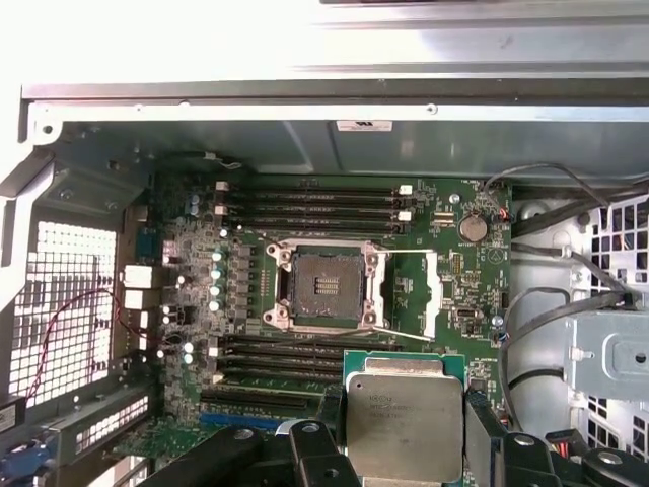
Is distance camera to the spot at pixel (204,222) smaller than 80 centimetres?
yes
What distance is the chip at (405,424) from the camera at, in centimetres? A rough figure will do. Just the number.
15
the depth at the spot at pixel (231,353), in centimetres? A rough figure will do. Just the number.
33
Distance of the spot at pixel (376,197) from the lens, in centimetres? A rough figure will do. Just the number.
33
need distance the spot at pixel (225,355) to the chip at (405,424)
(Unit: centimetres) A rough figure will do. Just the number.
21
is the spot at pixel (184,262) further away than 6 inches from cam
yes
